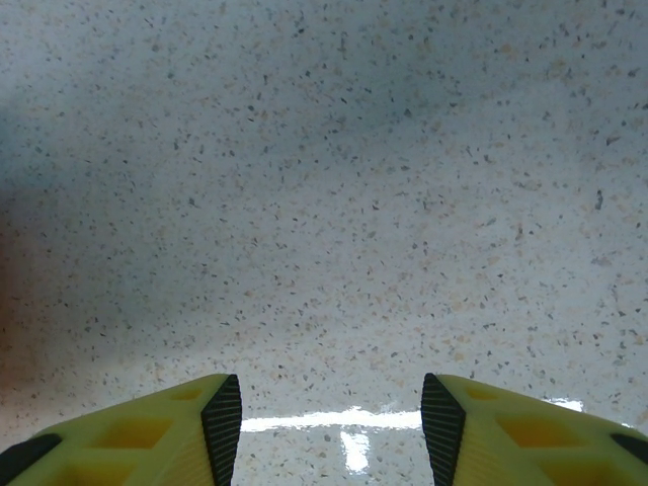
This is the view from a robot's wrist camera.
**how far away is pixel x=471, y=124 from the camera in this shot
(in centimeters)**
It's 17 centimeters away.

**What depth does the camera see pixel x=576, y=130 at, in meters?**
It's 0.16 meters away.

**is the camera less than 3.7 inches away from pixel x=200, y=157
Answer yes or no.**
no

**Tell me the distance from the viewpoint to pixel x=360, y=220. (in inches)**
Depth: 7 inches.

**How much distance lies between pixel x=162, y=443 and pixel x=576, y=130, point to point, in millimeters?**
Approximately 180 millimeters.

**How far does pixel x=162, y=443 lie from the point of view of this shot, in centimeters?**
6 centimeters from the camera.

